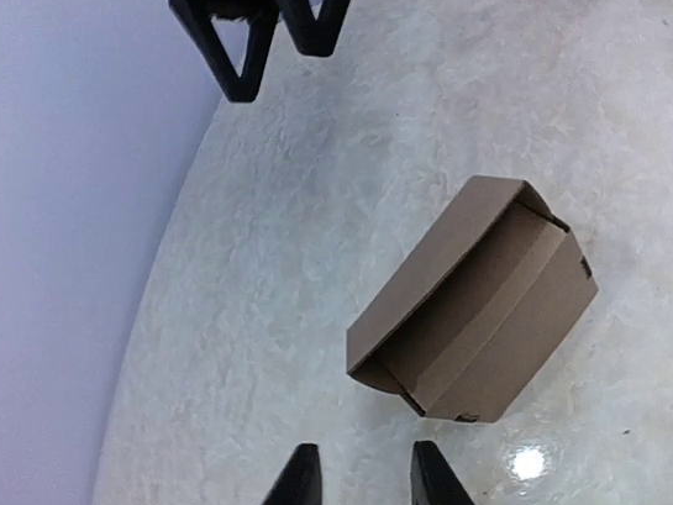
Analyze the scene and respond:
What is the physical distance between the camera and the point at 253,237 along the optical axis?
505 millimetres

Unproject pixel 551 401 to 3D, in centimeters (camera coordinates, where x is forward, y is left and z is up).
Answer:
(23.9, -13.3, -9.5)

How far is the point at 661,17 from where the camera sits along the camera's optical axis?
264mm

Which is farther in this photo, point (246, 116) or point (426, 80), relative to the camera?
point (246, 116)

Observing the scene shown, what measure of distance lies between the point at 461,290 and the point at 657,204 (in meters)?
0.165

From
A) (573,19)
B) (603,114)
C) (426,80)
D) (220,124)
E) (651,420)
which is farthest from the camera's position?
(220,124)

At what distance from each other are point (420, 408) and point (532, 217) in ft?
0.338

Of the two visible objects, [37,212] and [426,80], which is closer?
[426,80]

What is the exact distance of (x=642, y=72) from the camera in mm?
265

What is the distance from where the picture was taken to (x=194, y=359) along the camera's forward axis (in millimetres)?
495

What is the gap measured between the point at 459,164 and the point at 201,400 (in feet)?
1.208

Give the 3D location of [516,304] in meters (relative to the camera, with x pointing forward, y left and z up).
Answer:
(0.181, -0.079, -0.023)

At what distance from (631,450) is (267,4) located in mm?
328

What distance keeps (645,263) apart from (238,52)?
0.786 meters

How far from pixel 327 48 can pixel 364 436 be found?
271 mm

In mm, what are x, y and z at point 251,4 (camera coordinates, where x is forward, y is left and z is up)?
(210, 48, 135)

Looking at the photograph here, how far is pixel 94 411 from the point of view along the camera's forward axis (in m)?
0.599

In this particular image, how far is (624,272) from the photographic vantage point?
0.237 m

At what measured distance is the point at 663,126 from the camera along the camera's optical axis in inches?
9.60

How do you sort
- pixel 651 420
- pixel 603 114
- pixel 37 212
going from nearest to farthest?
1. pixel 651 420
2. pixel 603 114
3. pixel 37 212

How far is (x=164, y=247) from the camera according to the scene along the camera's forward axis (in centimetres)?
65.8

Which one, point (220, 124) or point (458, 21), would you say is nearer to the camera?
point (458, 21)

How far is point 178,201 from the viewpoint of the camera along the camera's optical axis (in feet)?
2.245
